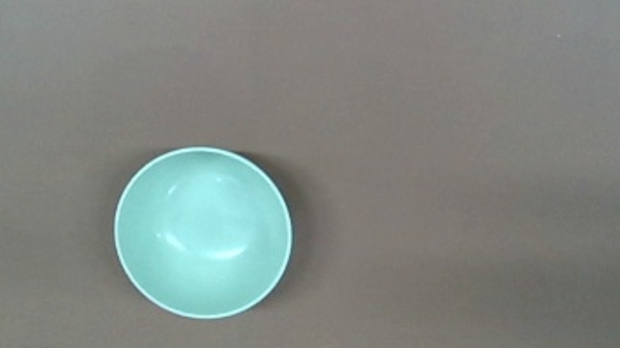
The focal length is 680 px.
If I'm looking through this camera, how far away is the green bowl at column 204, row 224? 562 millimetres
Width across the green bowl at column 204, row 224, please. 137 millimetres
